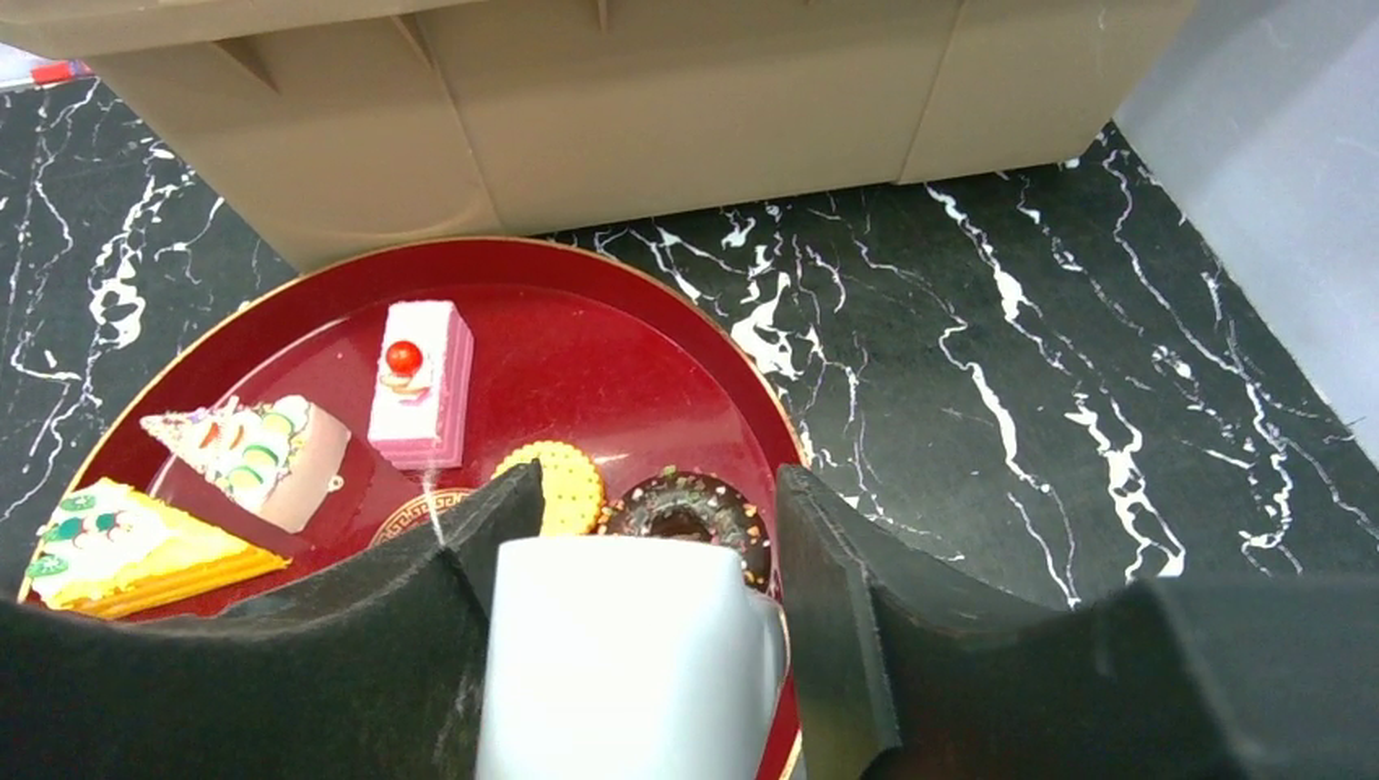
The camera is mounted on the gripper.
**More than 2 in wide: is that true of the pink cake @ (x=428, y=340)?
1) No
2) Yes**
1) No

**Determine the length of the pink cake @ (x=428, y=340).
1) 2.8 in
2) 1.9 in
3) 4.1 in**
1) 2.8 in

**Give the depth of the orange cookie @ (x=571, y=483) relative to the camera.
1) 11.4 in
2) 23.1 in**
1) 11.4 in

